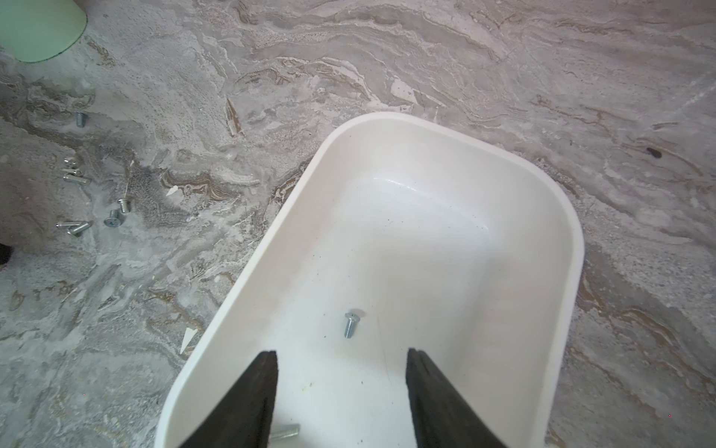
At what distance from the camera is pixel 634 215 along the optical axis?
20.9cm

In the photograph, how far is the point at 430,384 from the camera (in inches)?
2.89

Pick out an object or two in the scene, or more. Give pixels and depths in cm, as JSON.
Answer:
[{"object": "white storage box", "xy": [333, 143], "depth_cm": 17.8}]

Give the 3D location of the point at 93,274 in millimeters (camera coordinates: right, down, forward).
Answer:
(-230, 47, 230)

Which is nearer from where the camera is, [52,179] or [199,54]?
[52,179]

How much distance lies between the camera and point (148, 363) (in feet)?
0.658

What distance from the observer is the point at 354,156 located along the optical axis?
0.682ft

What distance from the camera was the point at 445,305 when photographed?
7.68 inches

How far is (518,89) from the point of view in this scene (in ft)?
0.859

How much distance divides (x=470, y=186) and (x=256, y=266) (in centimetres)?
16.5

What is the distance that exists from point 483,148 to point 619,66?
24.1cm

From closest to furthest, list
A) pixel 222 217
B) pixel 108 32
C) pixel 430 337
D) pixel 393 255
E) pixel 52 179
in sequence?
pixel 430 337, pixel 393 255, pixel 222 217, pixel 52 179, pixel 108 32

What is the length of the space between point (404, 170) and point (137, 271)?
10.05 inches

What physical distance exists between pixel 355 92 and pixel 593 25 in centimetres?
28.0

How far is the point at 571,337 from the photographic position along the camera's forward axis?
18.4 cm

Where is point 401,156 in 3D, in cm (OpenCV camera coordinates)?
(4.7, -4.9, 20.5)

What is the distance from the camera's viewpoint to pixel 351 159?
0.208m
